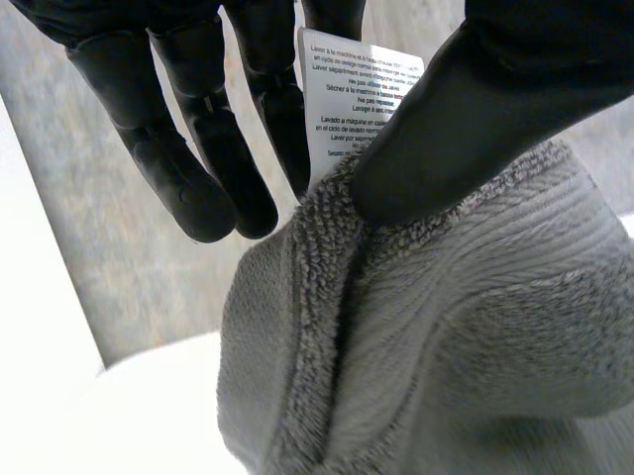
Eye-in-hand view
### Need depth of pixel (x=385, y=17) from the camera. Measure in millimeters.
599 millimeters.

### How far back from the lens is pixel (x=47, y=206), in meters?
0.589 meters.

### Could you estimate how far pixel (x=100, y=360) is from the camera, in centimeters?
60.9 centimeters.

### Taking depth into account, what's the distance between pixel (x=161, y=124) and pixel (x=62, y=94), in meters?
0.575 meters.

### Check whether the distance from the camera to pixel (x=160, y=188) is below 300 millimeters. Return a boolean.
True

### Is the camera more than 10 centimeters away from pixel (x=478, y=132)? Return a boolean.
False

